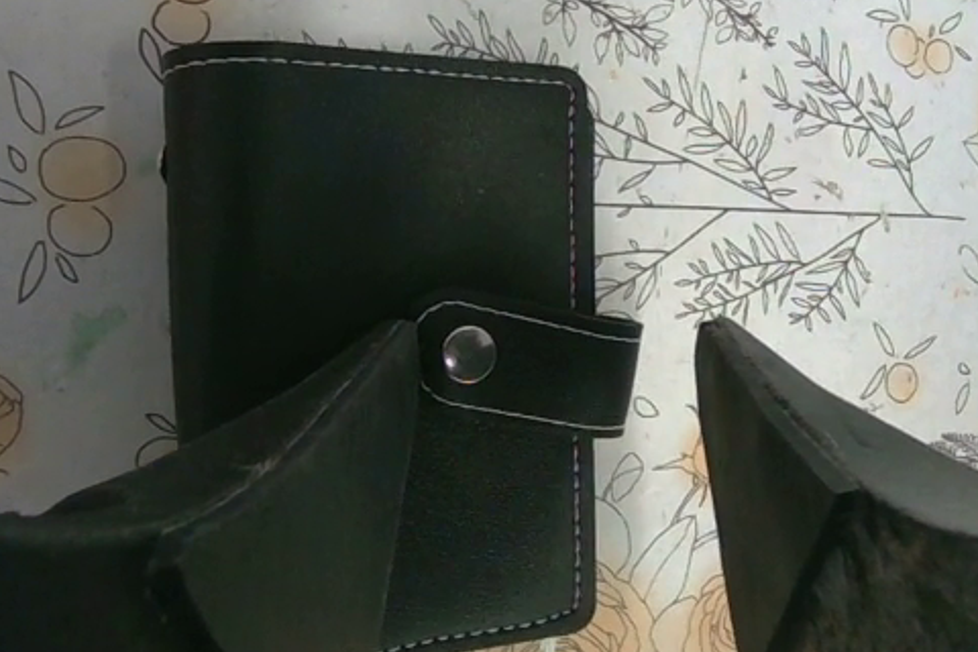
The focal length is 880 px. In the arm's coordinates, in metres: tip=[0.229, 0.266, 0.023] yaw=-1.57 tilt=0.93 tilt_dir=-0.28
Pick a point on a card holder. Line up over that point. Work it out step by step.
Card holder: at (382, 172)
Going straight down, the gripper lands at: (551, 339)
Error right in the picture ≈ -0.028 m
Error up in the picture ≈ 0.028 m
Picture right, in the arm's axes = (cos(yaw), sin(yaw)) = (cos(-1.57), sin(-1.57)) = (0.001, -1.000)
Picture up, in the arm's axes = (-sin(yaw), cos(yaw)) = (1.000, 0.001)
Move = error right × picture right + error up × picture up = -0.028 × (0.001, -1.000) + 0.028 × (1.000, 0.001) = (0.028, 0.028) m
Target = tip + move = (0.229, 0.266) + (0.028, 0.028) = (0.257, 0.294) m
Distance to move = √(0.028² + 0.028²) = 0.040 m
Lined up already (within 0.02 m)? 0.040 ≥ 0.02, so no
